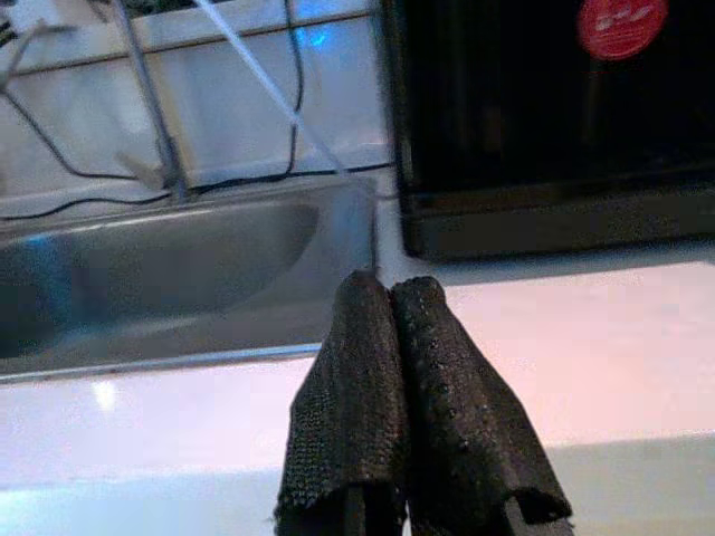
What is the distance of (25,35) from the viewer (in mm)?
561

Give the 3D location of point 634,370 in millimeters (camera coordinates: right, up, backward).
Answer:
(102, -39, -162)

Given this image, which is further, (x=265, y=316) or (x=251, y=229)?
(x=251, y=229)

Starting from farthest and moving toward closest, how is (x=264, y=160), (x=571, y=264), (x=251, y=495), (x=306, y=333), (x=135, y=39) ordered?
1. (x=264, y=160)
2. (x=135, y=39)
3. (x=571, y=264)
4. (x=306, y=333)
5. (x=251, y=495)

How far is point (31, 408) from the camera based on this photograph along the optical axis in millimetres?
195

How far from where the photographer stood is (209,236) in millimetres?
577

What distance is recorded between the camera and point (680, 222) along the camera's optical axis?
240 mm

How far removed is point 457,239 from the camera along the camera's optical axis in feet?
0.837

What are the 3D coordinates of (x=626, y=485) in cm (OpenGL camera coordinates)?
(8.4, -6.9, -13.8)

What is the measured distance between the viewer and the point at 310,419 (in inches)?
2.48

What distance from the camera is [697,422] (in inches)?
5.38

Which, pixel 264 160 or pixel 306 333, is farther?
pixel 264 160

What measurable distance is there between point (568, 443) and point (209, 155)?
0.624 m

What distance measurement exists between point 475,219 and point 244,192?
44.1 cm

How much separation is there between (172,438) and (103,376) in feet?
0.229

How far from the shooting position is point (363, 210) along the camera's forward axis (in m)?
0.429

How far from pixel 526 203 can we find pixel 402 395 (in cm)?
20.4

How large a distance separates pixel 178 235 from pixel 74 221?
173 millimetres

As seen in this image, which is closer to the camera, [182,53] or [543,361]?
[543,361]

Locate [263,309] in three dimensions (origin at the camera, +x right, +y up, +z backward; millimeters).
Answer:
(-51, -26, -248)

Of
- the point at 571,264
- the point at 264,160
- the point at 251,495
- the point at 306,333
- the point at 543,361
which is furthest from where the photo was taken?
the point at 264,160

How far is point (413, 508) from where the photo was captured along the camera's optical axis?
2.50 inches

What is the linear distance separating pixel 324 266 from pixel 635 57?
22.6 centimetres
